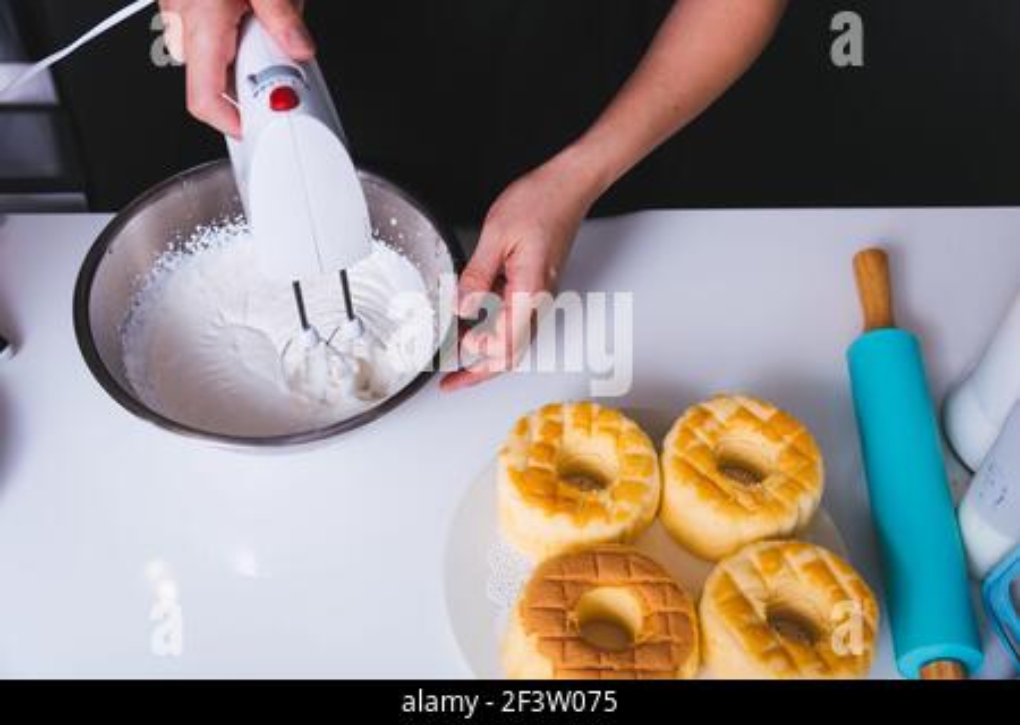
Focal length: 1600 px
distance from camera to the hand mixer at 300,193 (m)? Digits only.
0.912
Report the depth value at the stainless steel mixing bowl at 175,229. In m, please. Digits only.
1.110
what depth is the white plate at 508,569 at
In m, please. Digits only.
0.980
Of the silicone rolling pin at 907,490 and the surface at 137,44, which one is farther from the camera?
surface at 137,44
what depth is the donut at 597,606 at
In m, please. Digits only.
0.927
